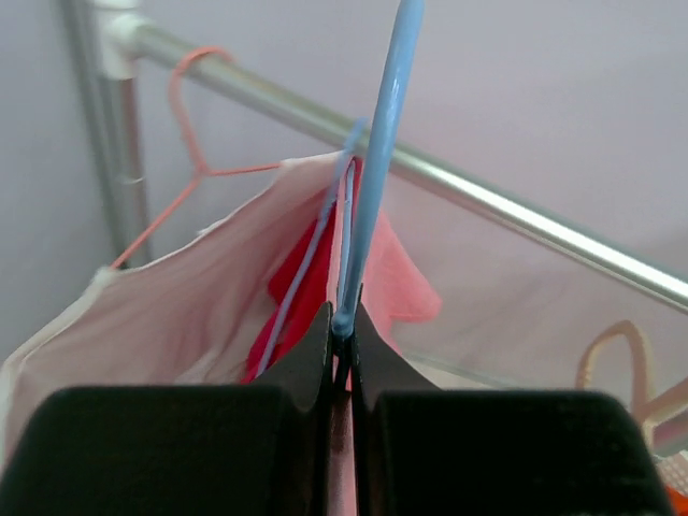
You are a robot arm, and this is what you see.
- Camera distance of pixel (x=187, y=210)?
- 0.646 m
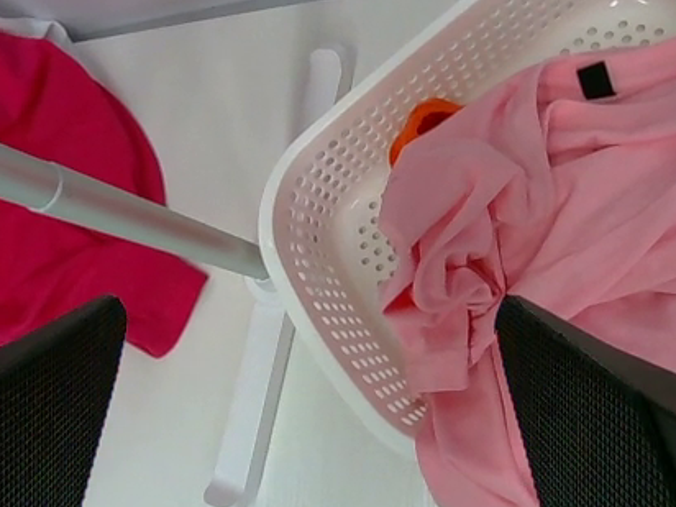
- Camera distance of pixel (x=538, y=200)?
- 0.321 m
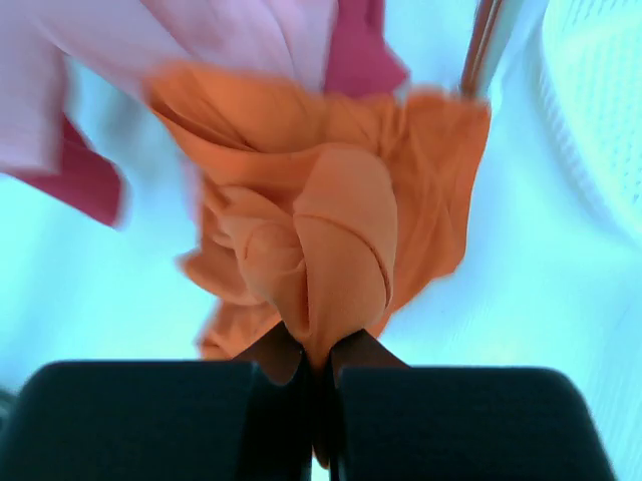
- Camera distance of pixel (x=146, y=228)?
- 0.428 m
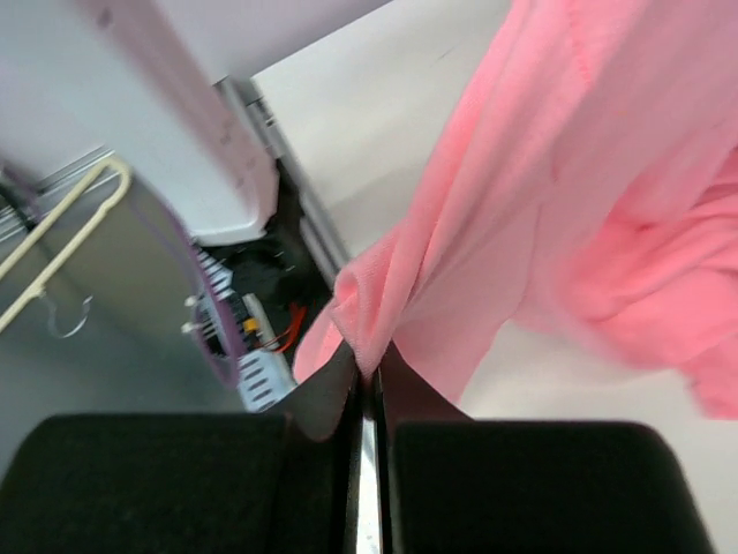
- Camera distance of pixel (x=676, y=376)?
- 0.349 m
